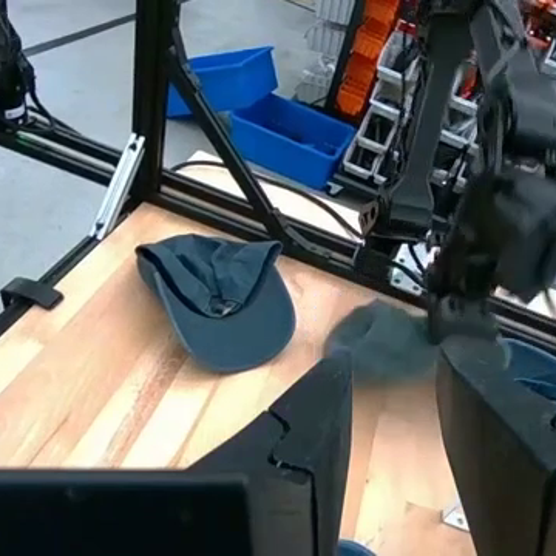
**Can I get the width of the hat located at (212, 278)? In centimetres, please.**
15.1 centimetres

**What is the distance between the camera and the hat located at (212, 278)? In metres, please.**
0.654 metres

